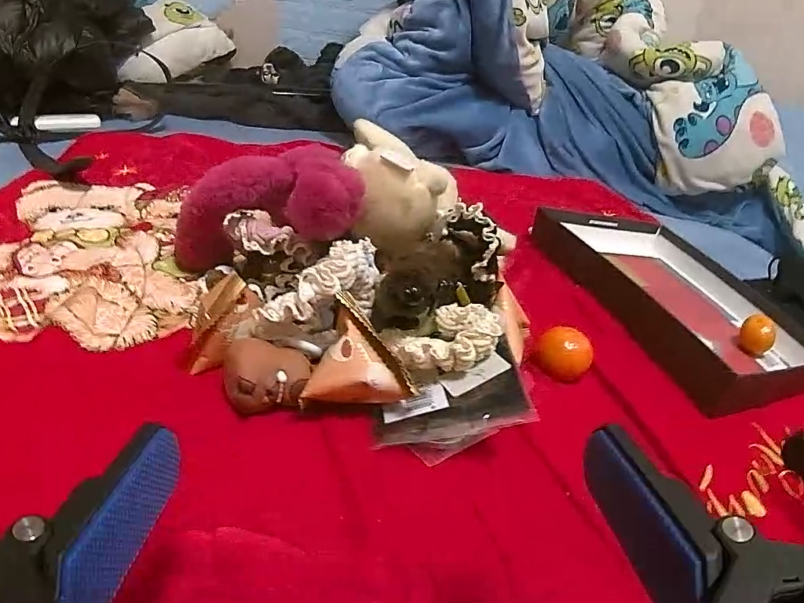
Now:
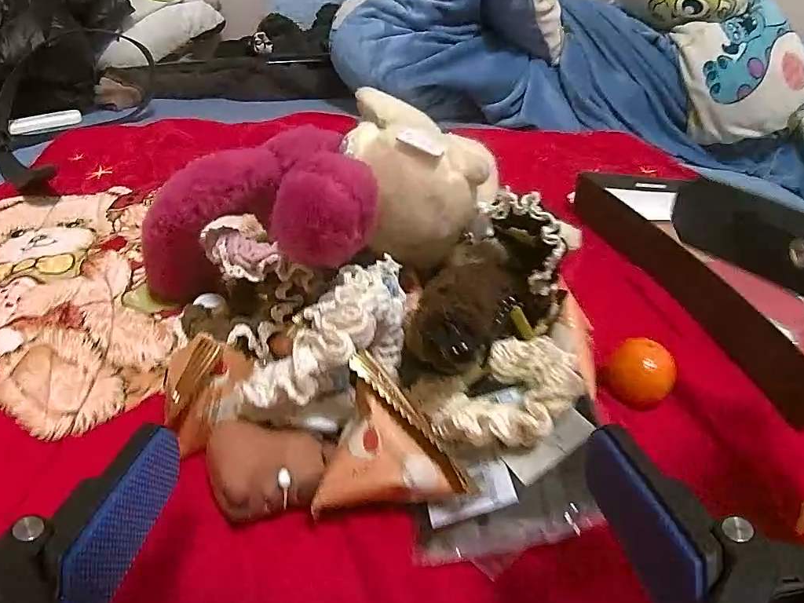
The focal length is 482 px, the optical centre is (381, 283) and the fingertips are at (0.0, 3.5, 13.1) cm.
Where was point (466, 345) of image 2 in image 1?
[417, 290]
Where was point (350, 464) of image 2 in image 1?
[331, 365]
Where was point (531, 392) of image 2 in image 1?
[462, 332]
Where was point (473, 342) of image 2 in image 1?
[422, 291]
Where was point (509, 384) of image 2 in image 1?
[448, 331]
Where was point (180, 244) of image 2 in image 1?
[210, 223]
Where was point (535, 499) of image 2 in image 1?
[463, 411]
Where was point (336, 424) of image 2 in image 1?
[321, 349]
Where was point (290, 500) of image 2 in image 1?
[284, 395]
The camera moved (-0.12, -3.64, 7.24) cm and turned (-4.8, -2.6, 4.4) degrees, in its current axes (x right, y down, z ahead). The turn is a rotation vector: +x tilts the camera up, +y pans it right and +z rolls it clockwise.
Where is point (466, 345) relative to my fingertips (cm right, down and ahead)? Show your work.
Match in image 1: (417, 290)
Lens distortion: small
With the camera's turn undone = (417, 290) rotated by (4.8, 2.6, -4.4) degrees = (438, 246)
Parallax in y = 246 - 345 = -99 px
Pixels from centre = 246 - 283 = -37 px
Depth = (focal length · move down - pixels from centre · move ahead) / parallax = (482 · (-3.64) - (-37) · 7.24) / (-99) = (-1754.48 - (-267.88)) / (-99) = -1486.6 / (-99) = 15.0 cm
Right of the camera = (x - centre x) · depth / focal length = (466 - 381) · 15.0 / 482 = 2.6 cm
Down from the camera = (y - centre y) · depth / focal length = (345 - 283) · 15.0 / 482 = 1.9 cm
Offset = (right, down, depth) - fingertips = (2.6, 1.9, 15.0) - (0.0, 3.5, 13.1) = (2.6, -1.6, 1.9) cm
Would closing now pinch that exact spot? no
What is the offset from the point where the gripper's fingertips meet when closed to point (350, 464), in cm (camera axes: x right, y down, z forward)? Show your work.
Match in image 1: (331, 365)
Lens distortion: small
With the camera's turn undone = (331, 365) rotated by (4.8, 2.6, -4.4) degrees = (358, 326)
Parallax in y = 326 - 464 = -138 px
Pixels from centre = 326 - 283 = 43 px
Depth = (focal length · move down - pixels from centre · move ahead) / parallax = (482 · (-3.64) - 43 · 7.24) / (-138) = (-1754.48 - 311.32) / (-138) = -2065.8 / (-138) = 15.0 cm
Right of the camera ≈ -1.0 cm
Down from the camera ≈ 5.9 cm
Offset = (right, down, depth) - fingertips = (-1.0, 5.9, 15.0) - (0.0, 3.5, 13.1) = (-1.0, 2.4, 1.9) cm
Would closing now pinch that exact spot? no
